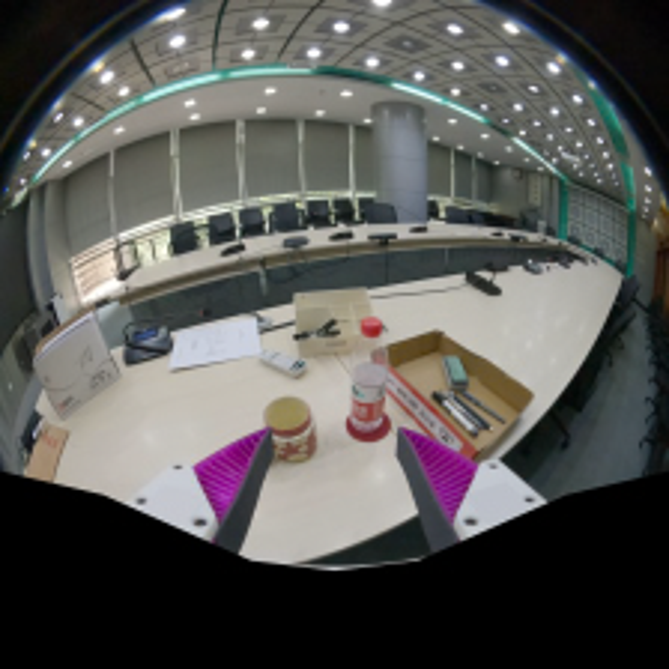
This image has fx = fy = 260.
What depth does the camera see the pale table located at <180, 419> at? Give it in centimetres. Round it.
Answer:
About 50 cm
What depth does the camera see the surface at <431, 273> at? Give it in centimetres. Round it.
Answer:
About 255 cm
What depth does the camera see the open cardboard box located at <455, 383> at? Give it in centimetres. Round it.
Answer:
About 55 cm
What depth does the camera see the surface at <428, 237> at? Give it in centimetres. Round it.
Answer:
About 228 cm
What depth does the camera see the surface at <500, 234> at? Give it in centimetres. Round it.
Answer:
About 285 cm
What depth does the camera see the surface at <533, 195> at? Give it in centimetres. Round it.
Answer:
About 585 cm
